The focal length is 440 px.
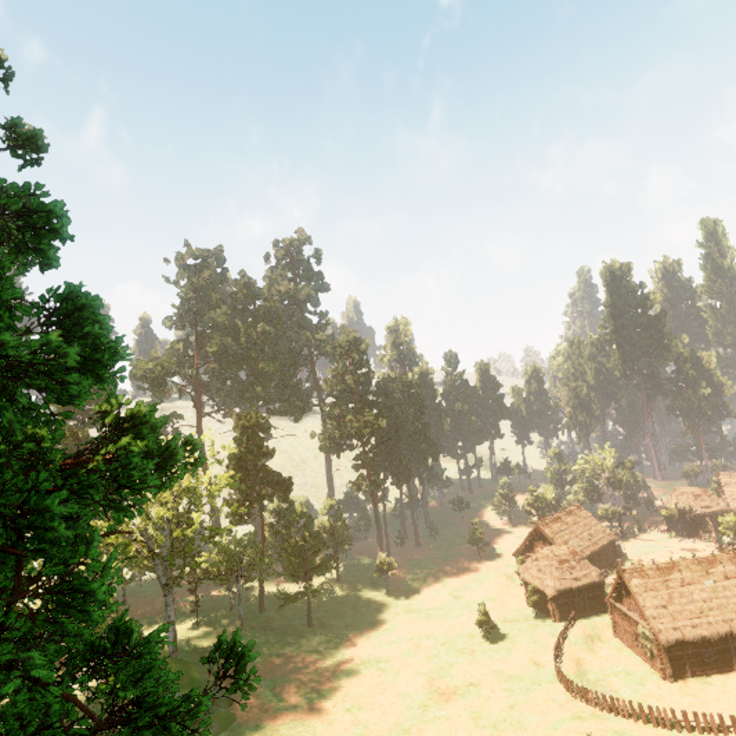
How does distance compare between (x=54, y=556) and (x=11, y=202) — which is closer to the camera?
(x=54, y=556)

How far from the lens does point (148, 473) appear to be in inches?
337

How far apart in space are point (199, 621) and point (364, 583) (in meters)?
21.4

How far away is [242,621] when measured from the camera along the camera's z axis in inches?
1979

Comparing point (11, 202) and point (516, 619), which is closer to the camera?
point (11, 202)

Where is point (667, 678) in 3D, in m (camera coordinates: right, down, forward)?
(25.01, 25.94, 36.55)

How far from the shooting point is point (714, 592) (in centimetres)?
3896

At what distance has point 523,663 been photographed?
131ft

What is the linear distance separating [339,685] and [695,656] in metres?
30.8

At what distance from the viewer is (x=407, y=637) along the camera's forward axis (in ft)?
157

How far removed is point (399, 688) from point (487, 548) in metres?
39.2

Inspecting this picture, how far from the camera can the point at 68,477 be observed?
39.5ft

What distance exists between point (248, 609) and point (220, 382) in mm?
34233

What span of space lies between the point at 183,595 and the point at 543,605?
160ft

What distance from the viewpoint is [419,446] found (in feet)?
261

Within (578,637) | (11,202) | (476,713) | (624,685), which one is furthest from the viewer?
(578,637)

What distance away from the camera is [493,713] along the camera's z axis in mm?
34042

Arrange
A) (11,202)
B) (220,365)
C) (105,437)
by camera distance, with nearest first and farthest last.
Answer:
(11,202)
(105,437)
(220,365)

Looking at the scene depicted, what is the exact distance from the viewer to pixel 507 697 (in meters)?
35.5

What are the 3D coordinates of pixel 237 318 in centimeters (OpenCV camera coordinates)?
(-2123, -792, 7258)

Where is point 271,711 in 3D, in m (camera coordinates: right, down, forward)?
(-8.20, 29.53, 38.29)

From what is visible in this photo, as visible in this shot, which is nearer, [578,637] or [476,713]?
[476,713]

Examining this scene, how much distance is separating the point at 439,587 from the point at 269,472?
94.0 ft
